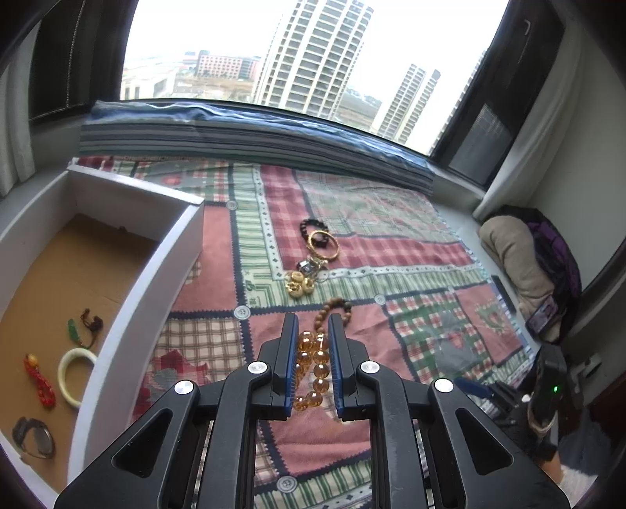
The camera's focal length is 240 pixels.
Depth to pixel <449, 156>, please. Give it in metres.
0.941
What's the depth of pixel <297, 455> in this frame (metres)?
0.211
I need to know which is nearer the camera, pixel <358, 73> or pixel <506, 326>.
pixel <506, 326>
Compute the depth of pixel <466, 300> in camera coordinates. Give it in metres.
0.529
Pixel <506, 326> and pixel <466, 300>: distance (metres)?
0.176
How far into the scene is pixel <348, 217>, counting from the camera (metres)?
0.573
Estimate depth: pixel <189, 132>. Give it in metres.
0.486
